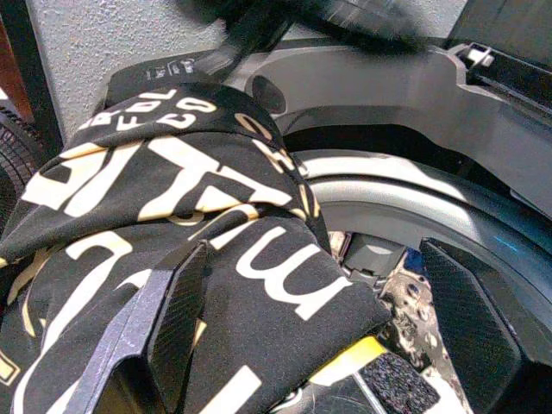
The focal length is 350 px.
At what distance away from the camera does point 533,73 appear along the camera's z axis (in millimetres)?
312

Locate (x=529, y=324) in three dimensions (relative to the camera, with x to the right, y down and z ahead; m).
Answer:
(0.051, 0.025, 0.071)

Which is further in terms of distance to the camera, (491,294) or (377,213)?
(377,213)

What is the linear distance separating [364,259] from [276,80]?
0.278 m

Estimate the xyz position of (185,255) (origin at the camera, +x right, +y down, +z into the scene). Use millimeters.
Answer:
(-25, 16, 99)

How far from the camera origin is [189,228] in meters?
0.138

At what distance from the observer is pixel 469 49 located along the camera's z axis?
0.364 m

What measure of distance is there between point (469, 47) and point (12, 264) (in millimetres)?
423

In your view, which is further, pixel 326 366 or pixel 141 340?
pixel 326 366

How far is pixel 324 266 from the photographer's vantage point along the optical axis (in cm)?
11.7

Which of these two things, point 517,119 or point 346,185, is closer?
point 517,119

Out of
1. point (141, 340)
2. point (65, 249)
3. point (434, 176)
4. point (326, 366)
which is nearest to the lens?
point (141, 340)

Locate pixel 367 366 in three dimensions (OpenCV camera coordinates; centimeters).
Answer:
(2.5, 4.5, 9.4)

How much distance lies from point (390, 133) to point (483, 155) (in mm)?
103

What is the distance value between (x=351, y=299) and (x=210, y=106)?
0.127m

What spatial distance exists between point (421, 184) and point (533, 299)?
15.8cm

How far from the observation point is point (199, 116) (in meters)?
0.174

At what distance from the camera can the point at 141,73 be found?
0.883ft

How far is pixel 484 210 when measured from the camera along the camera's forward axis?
0.373 m

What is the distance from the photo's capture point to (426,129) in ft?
1.273

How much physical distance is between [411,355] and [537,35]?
458 mm

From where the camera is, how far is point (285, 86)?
33.7cm

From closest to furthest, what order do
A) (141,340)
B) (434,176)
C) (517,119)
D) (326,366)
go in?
1. (141,340)
2. (326,366)
3. (517,119)
4. (434,176)
